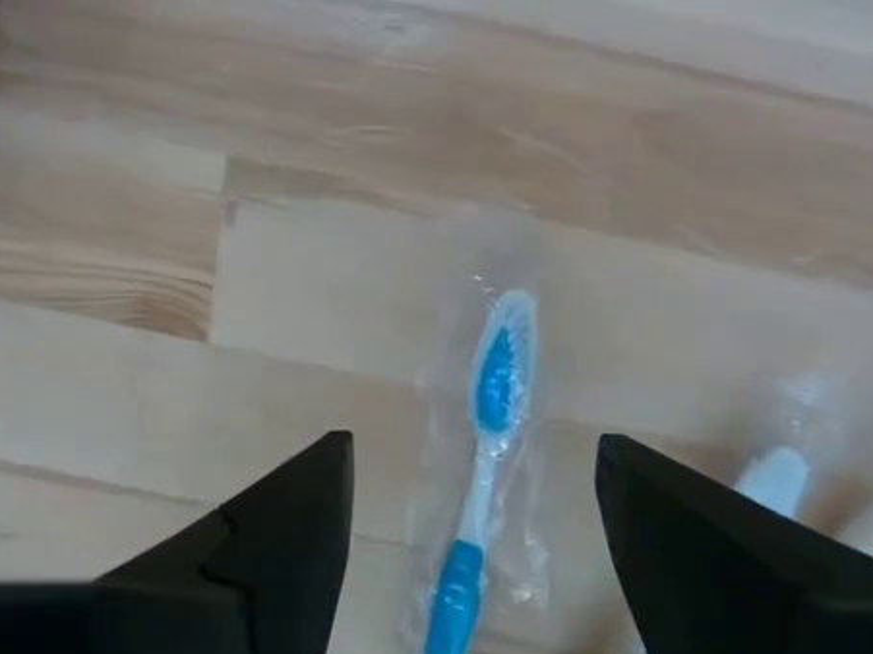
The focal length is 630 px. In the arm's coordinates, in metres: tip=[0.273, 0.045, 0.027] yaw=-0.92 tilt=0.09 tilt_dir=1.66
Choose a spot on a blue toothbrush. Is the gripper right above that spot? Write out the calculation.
Blue toothbrush: at (504, 364)
Where the gripper would land: (474, 380)
Gap right in the image ≈ 0.007 m
Gap up in the image ≈ 0.004 m
Image right, in the arm's axes = (cos(yaw), sin(yaw)) = (cos(-0.92), sin(-0.92)) = (0.606, -0.796)
Image up, in the arm's axes = (-sin(yaw), cos(yaw)) = (0.796, 0.606)
Move = gap right * image right + gap up * image up = 0.007 * (0.606, -0.796) + 0.004 * (0.796, 0.606) = (0.007, -0.003) m
Target = tip + move = (0.273, 0.045) + (0.007, -0.003) = (0.280, 0.042) m
Distance to move = sqrt(0.007^2 + (-0.003)^2) = 0.008 m
Lined up (within 0.02 m)? 0.008 < 0.02, so yes
